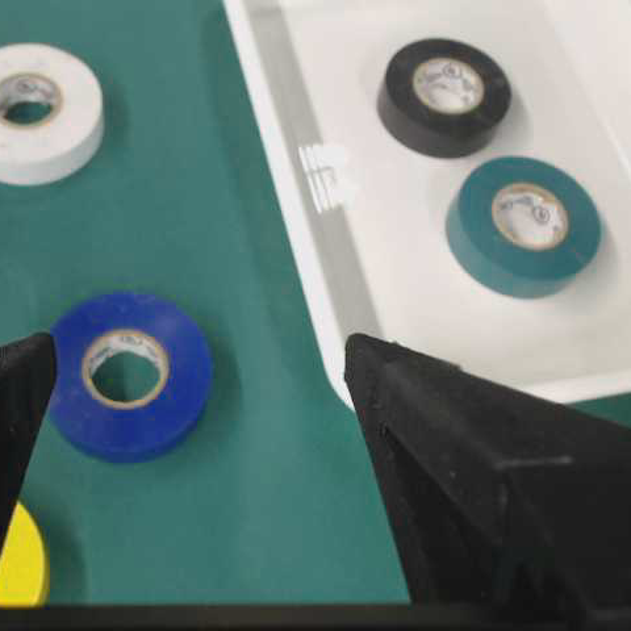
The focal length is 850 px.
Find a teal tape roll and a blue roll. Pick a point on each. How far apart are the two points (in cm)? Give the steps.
Teal tape roll: at (523, 224), depth ≈ 42.1 cm
Blue roll: at (143, 325), depth ≈ 37.9 cm
Offset across the image ≈ 19.1 cm
Depth offset = 42.1 − 37.9 = 4.2 cm
Straight-line distance = √(offset across the image² + depth offset²) = √(19.1² + 4.2²) = 19.6 cm
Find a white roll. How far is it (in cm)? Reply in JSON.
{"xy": [17, 75], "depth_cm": 43.7}
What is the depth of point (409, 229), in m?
0.427
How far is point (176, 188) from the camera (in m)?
0.432
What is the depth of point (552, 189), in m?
0.417
